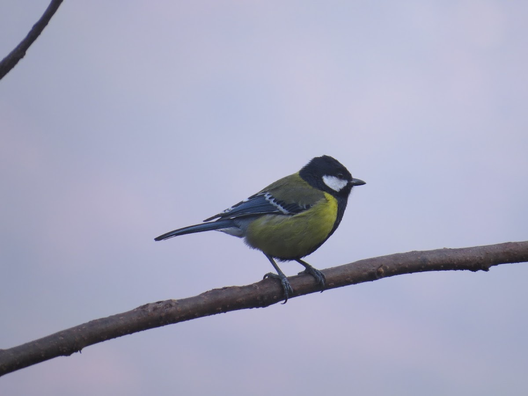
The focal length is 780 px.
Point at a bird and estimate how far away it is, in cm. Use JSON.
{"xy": [287, 217], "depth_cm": 44.0}
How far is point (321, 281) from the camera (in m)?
0.403
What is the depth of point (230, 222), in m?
0.450
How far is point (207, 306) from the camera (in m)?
0.365
